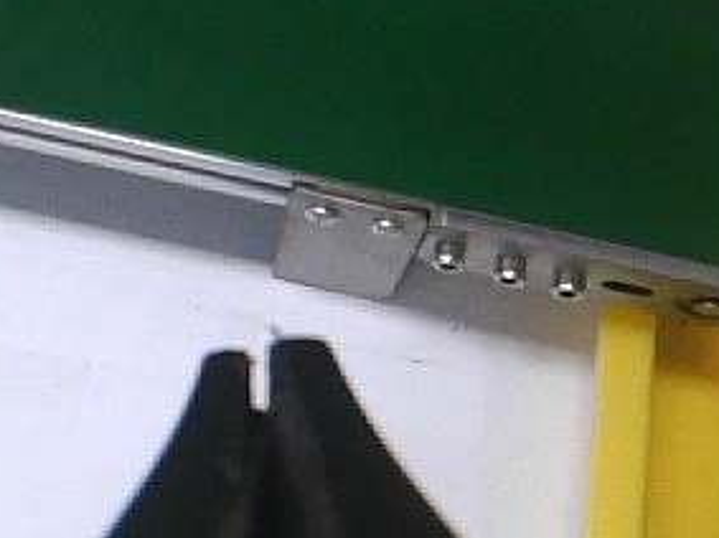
In three-dimensional space, how far apart are the spot at (123, 354) and the spot at (476, 64)?
(a) 45.4 centimeters
(b) 6.4 centimeters
(c) 12.4 centimeters
(d) 23.7 centimeters

c

Identify the one closer to the camera: the spot at (565, 392) or the spot at (476, 64).
(a) the spot at (476, 64)
(b) the spot at (565, 392)

a

How much distance separates the camera from the spot at (57, 260)?
(a) 15.9 centimeters
(b) 7.3 centimeters
(c) 34.6 centimeters
(d) 3.3 centimeters

c

depth from camera for the spot at (143, 59)
(a) 29.2 centimeters
(b) 47.1 centimeters

a

Is the spot at (369, 209) nearer to the camera than the spot at (123, 354), or the other way round?
(a) the spot at (369, 209)
(b) the spot at (123, 354)

a

